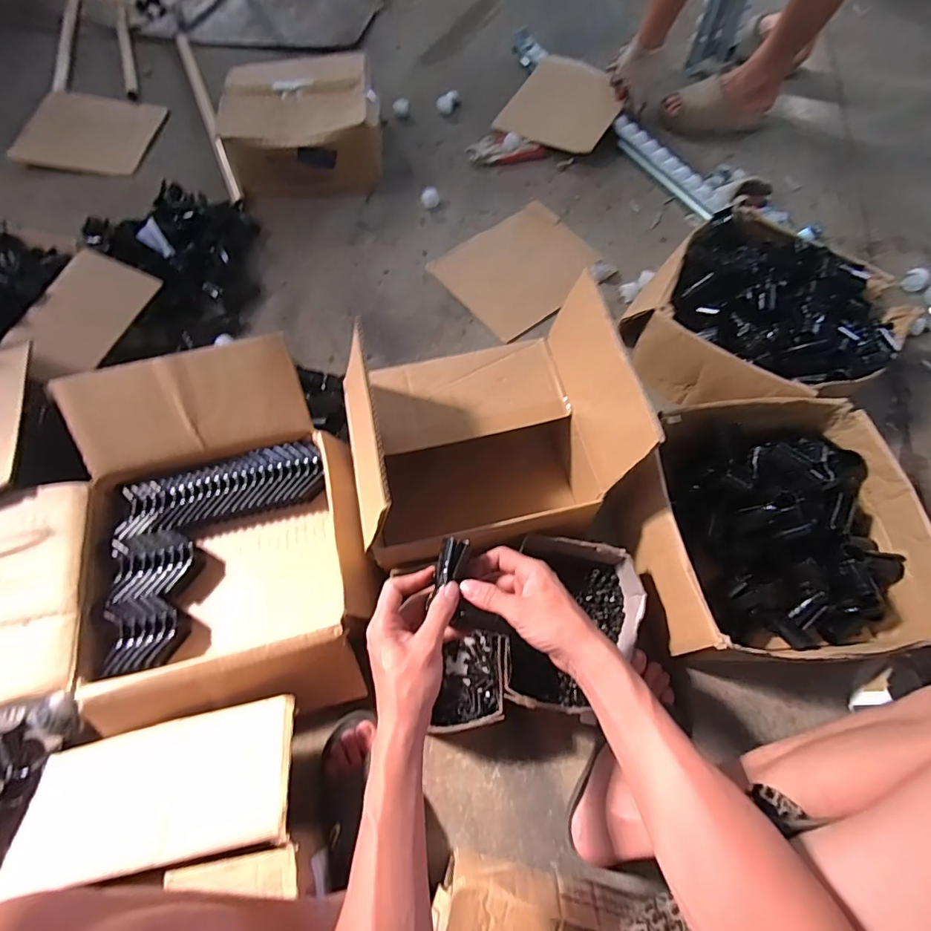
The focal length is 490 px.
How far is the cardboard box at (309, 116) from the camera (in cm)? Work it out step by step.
Edges: (216, 124), (381, 124)
Real span ≈ 37.3 cm
Span in pixels = 381 - 216 = 165 px
Depth = focal length × real span / span in pixels = 490 × 37.3 / 165 = 110.8 cm
